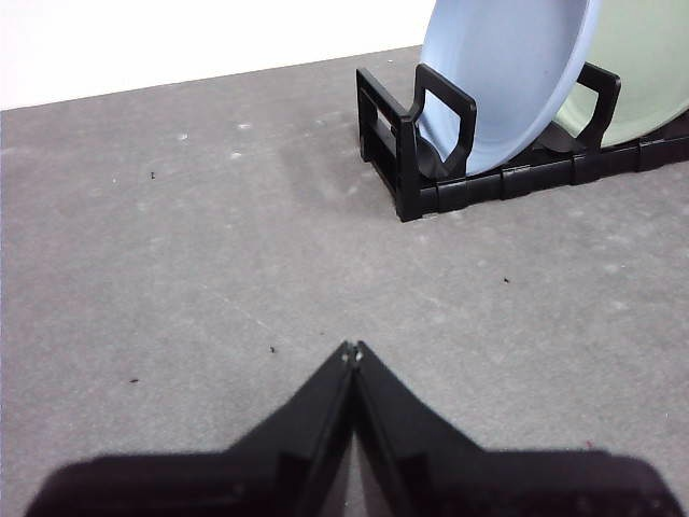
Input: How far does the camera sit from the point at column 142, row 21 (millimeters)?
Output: 617 mm
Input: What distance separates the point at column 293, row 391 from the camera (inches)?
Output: 9.6 in
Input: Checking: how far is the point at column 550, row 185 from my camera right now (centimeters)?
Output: 38.0 cm
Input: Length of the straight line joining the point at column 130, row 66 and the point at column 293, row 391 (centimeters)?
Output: 57.0 cm
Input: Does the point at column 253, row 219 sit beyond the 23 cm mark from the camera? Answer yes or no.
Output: yes
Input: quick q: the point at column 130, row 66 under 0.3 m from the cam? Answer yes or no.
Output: no
